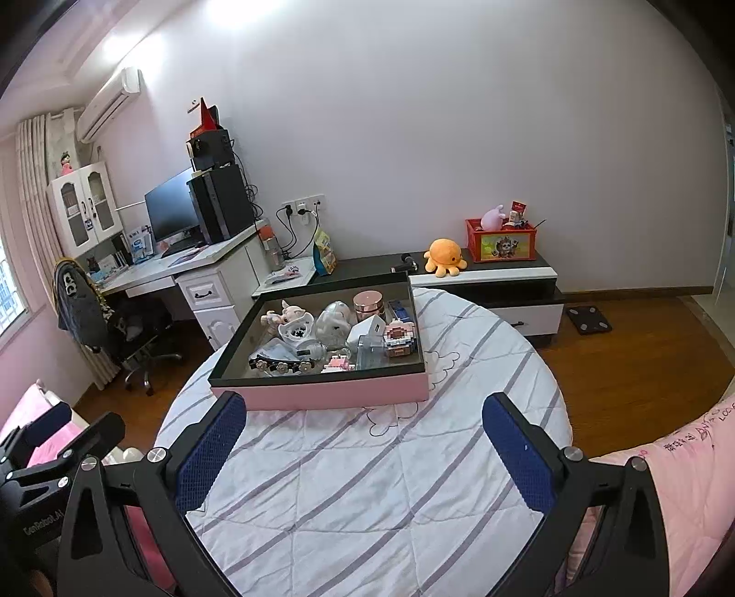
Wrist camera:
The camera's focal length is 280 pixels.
What's the depth of the rose-gold jar near x=368, y=303 in this frame?
(A) 230.8 centimeters (B) 74.3 centimeters (C) 130.9 centimeters (D) 42.1 centimeters
Answer: (D)
Looking at the picture, what's the actual width of the orange plush near x=445, y=253?
(A) 30.0 centimeters (B) 15.5 centimeters (C) 58.3 centimeters
Answer: (B)
I want to know how far the orange plush near x=445, y=253 is from the camera.
(A) 52.2 centimeters (B) 179.8 centimeters (C) 119.1 centimeters (D) 78.9 centimeters
Answer: (C)
